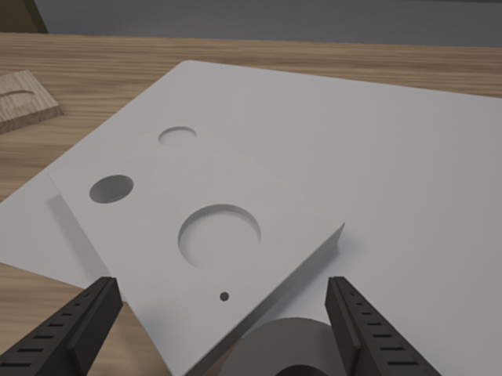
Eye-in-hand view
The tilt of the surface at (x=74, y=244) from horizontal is 0 deg.
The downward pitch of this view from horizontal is 44 deg.
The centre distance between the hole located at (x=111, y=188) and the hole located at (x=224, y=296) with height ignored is 10 cm.
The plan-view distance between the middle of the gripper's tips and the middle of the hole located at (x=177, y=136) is 14 cm.
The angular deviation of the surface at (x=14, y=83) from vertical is 90 deg.
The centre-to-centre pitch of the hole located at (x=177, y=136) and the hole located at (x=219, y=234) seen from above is 10 cm.
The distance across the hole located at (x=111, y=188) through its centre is 3 cm.
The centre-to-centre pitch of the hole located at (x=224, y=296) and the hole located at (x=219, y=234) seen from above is 4 cm.
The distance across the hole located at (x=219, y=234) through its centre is 5 cm.
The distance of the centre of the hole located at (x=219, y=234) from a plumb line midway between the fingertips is 4 cm.
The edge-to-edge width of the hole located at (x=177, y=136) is 3 cm.
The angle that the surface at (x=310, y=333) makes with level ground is 0 deg.
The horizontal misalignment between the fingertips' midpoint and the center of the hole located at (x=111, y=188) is 11 cm.
